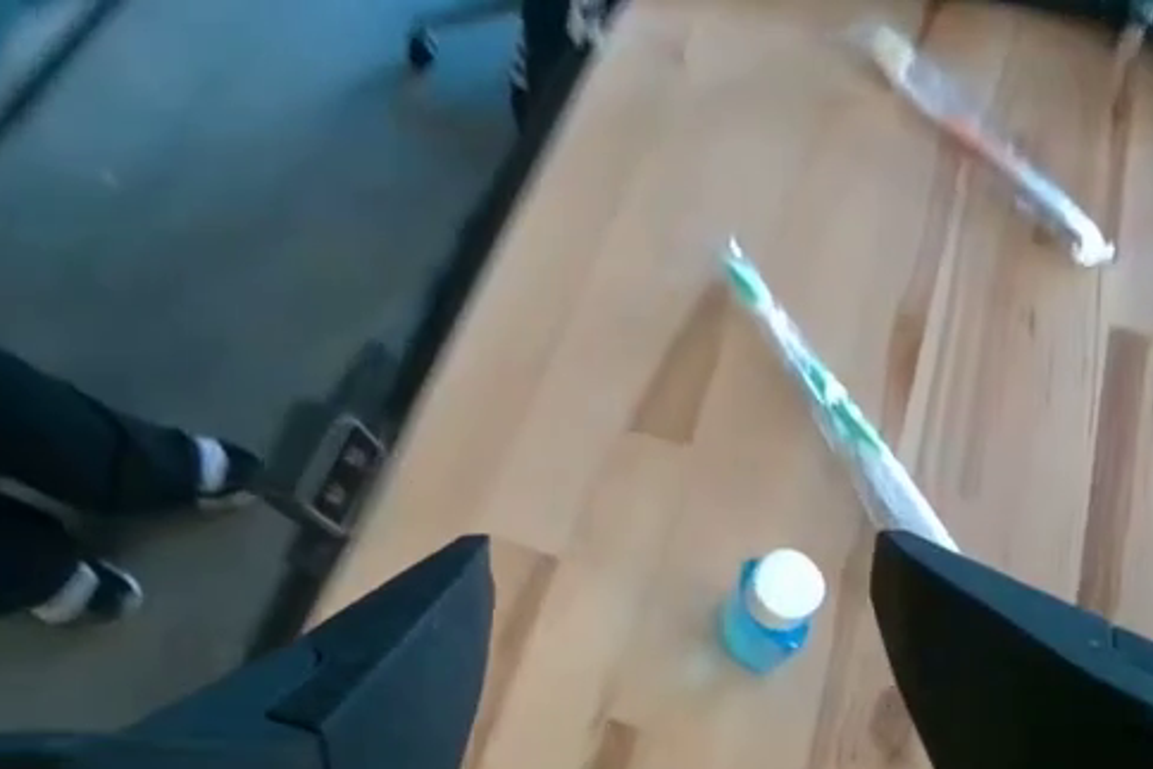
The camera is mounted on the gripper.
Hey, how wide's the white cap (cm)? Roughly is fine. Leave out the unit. 2
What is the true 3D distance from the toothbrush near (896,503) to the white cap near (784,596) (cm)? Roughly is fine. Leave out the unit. 12
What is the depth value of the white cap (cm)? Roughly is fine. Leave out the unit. 25
